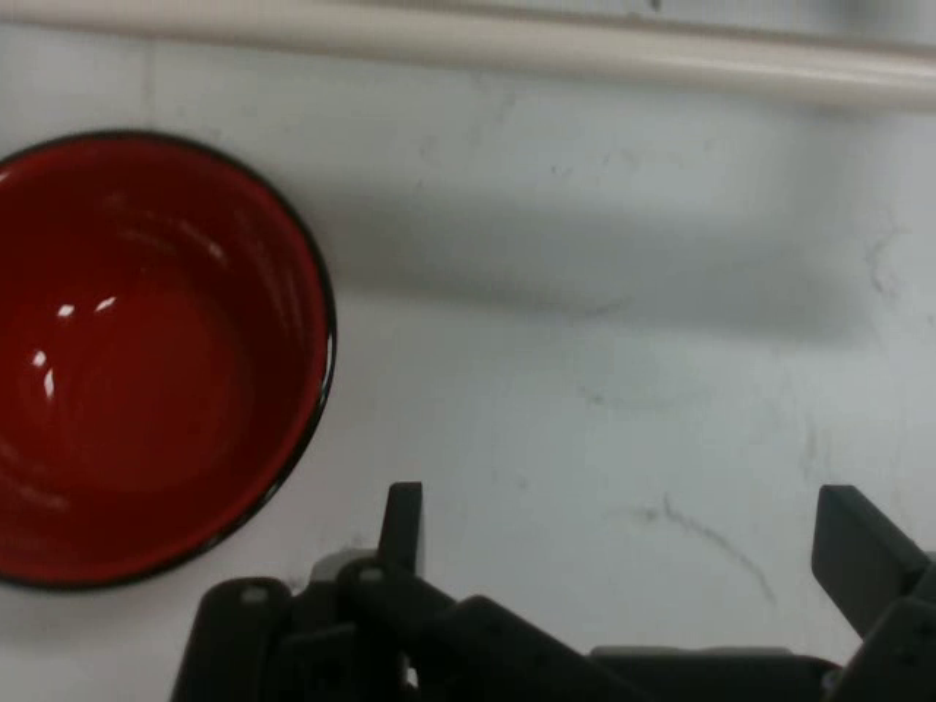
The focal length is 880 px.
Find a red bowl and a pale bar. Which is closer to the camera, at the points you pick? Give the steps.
Red bowl: pixel (139, 359), depth ≈ 34.1 cm
Pale bar: pixel (585, 50), depth ≈ 25.0 cm
Comparison: 25.0 < 34.1
Closer to the camera: pale bar
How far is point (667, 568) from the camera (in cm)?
32.8
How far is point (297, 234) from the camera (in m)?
0.293
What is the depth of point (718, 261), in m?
0.359
